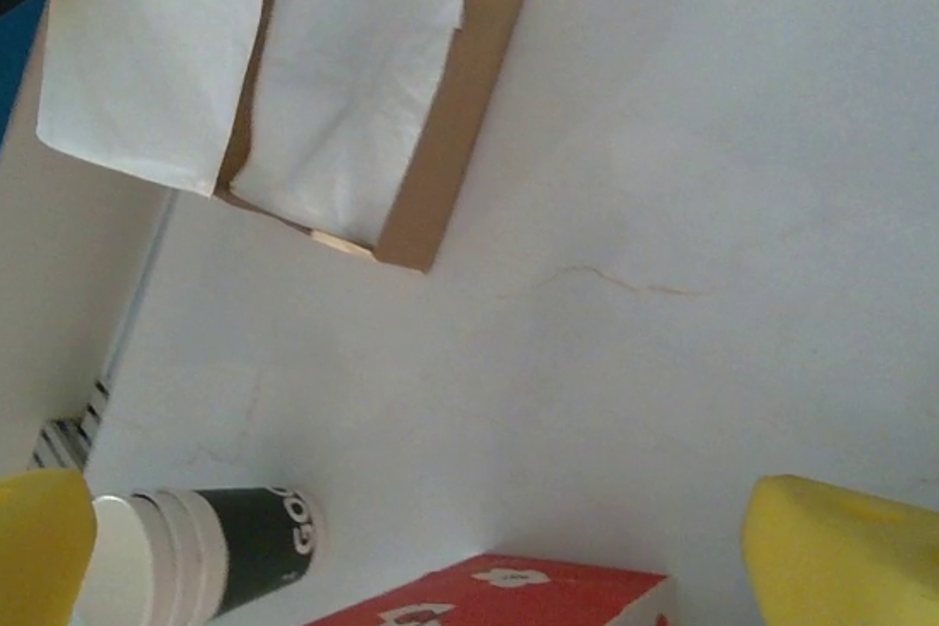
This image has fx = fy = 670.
Operator: What is the lateral distance, with direction, from the gripper tips to the bag at (463, 621)?
Robot: Right 1.9 centimetres.
Operator: How far away is the cup at (234, 553) from the hand's fingertips?
Robot: 35.1 centimetres.
Operator: Depth to the bag at (463, 621), please.
Robot: 25.9 centimetres.
